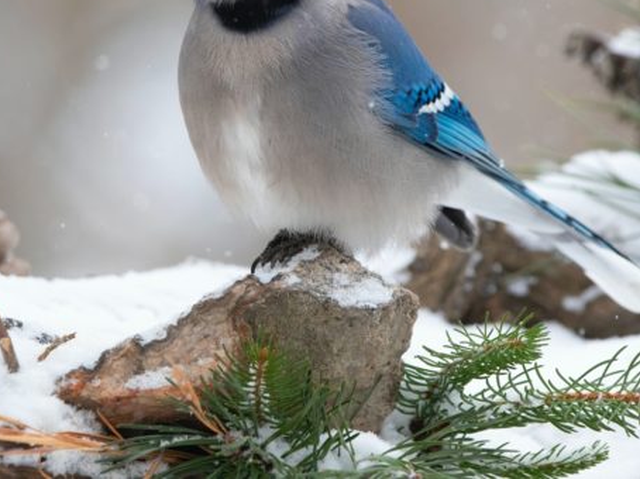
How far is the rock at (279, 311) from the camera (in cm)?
337.7
